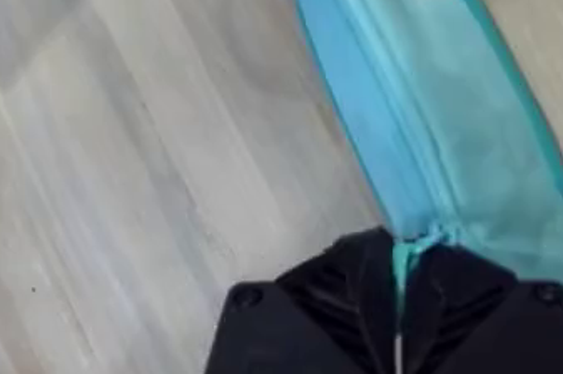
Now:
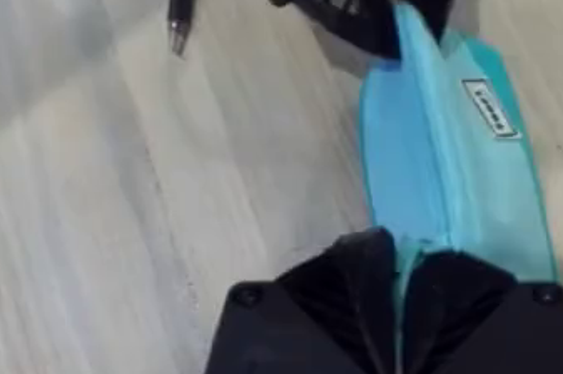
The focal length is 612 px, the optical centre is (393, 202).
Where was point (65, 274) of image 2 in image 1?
[84, 202]
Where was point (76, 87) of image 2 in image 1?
[60, 30]
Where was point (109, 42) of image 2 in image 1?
out of view
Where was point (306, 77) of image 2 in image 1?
out of view
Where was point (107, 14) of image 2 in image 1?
out of view
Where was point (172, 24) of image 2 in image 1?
out of view
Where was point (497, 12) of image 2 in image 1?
out of view
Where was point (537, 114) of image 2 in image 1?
out of view
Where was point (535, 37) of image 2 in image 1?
out of view
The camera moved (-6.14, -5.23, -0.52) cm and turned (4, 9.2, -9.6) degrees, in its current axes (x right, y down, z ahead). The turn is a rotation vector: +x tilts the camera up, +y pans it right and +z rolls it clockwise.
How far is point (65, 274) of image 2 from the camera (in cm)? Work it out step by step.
Same point in image 1: (84, 202)
Lens distortion: small
Corrected for the turn = (84, 202) rotated by (-4, -9.2, 9.6) degrees = (-50, 181)
Disparity in x = -50 - 65 = -115 px
Pixels from centre = -50 - 393 = -443 px
Depth = (focal length * move right - pixels from centre * move ahead) / disparity = (612 * (-6.14) - (-443) * (-0.52)) / (-115) = (-3757.68 - 230.36) / (-115) = -3988.04 / (-115) = 34.7 cm
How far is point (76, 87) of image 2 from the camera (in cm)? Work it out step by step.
Same point in image 1: (60, 30)
Lens distortion: small
Corrected for the turn = (60, 30) rotated by (-4, -9.2, 9.6) degrees = (-37, -6)
Disparity in x = -37 - 76 = -113 px
Pixels from centre = -37 - 393 = -430 px
Depth = (focal length * move right - pixels from centre * move ahead) / disparity = (612 * (-6.14) - (-430) * (-0.52)) / (-113) = (-3757.68 - 223.6) / (-113) = -3981.28 / (-113) = 35.2 cm
